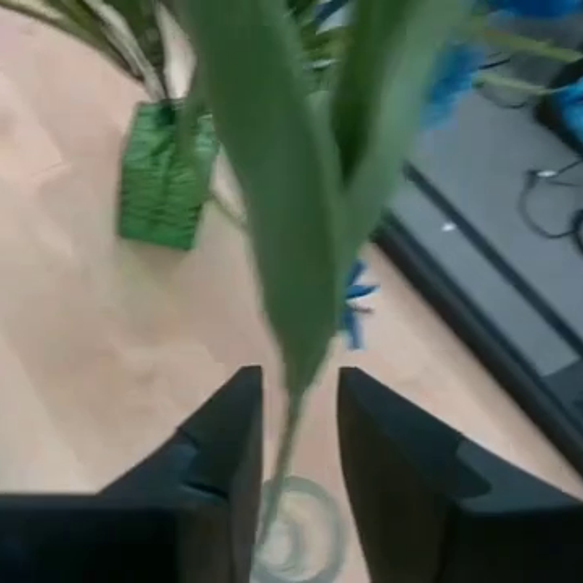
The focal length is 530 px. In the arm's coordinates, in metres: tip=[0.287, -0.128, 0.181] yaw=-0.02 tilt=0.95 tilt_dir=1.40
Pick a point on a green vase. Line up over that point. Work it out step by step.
Green vase: at (165, 172)
Where the gripper would land: (195, 529)
Gap right in the picture ≈ -0.037 m
Gap up in the picture ≈ 0.171 m
Picture right, in the arm's axes = (cos(yaw), sin(yaw)) = (cos(-0.02), sin(-0.02)) = (1.000, -0.020)
Picture up, in the arm's axes = (-sin(yaw), cos(yaw)) = (0.020, 1.000)
Move = gap right × picture right + gap up × picture up = -0.037 × (1.000, -0.020) + 0.171 × (0.020, 1.000) = (-0.034, 0.172) m
New position = tip + move = (0.287, -0.128) + (-0.034, 0.172) = (0.253, 0.044) m
Distance to move = √((-0.034)² + 0.172²) = 0.175 m
Already lined up (within 0.02 m)? 0.175 ≥ 0.02, so no
